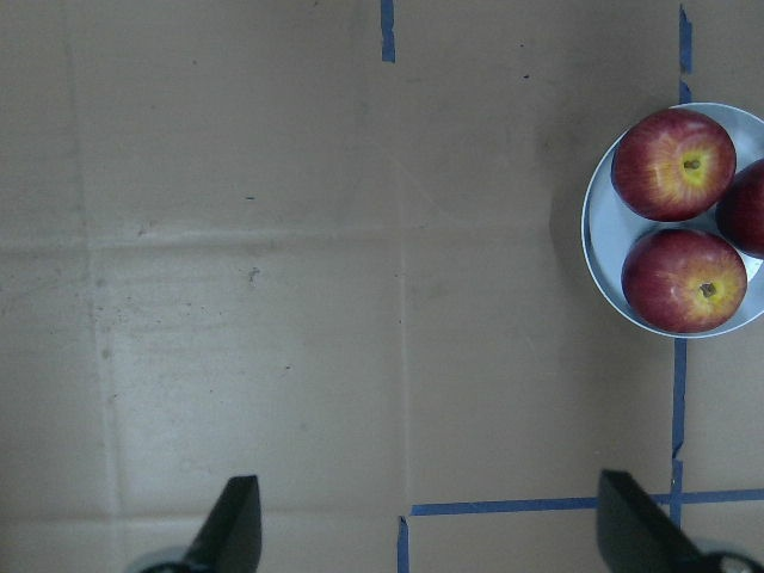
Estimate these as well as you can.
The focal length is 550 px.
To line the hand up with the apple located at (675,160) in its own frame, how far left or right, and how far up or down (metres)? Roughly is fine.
0.18m to the right and 0.12m up.
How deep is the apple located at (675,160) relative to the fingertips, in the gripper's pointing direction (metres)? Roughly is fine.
0.22m.
